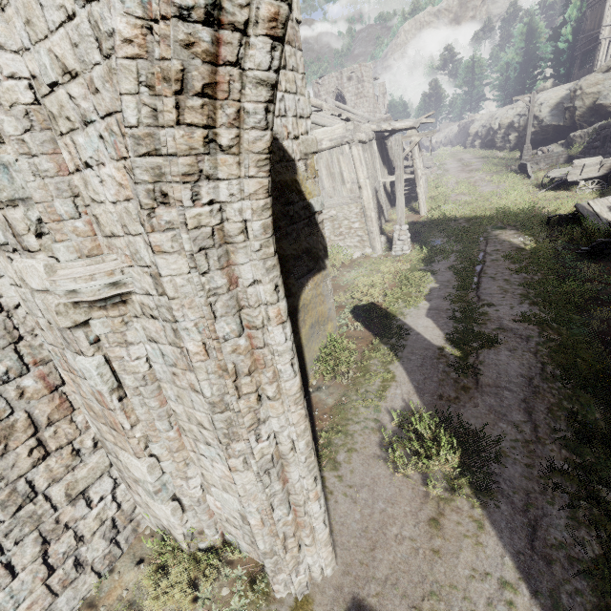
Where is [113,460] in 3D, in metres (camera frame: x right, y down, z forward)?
(-3.10, 2.50, 4.92)

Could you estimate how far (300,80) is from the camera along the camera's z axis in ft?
21.3

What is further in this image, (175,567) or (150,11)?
(175,567)

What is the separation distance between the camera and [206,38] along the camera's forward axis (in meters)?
1.71

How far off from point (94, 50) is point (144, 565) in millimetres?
6919

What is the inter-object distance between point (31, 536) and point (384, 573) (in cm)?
490

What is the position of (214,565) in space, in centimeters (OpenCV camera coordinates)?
(-142, 405, 476)

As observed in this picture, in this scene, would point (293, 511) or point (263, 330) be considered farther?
point (293, 511)

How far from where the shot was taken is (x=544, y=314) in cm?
816

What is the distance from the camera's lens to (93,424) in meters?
4.60

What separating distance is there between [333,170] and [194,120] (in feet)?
41.9

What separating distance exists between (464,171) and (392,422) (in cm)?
2593

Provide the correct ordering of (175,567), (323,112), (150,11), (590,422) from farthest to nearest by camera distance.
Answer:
1. (323,112)
2. (590,422)
3. (175,567)
4. (150,11)

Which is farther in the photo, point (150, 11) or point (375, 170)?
point (375, 170)

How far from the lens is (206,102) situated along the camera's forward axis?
1893 mm

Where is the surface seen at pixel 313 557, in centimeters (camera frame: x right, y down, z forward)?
(11, 336, 408)

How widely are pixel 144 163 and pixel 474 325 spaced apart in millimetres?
8695

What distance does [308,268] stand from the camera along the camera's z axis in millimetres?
7410

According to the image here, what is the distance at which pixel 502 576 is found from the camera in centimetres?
399

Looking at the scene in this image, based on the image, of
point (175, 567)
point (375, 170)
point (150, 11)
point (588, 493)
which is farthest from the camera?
point (375, 170)

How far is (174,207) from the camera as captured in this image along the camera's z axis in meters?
2.21

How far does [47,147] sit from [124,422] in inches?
123

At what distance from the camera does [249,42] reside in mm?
1826
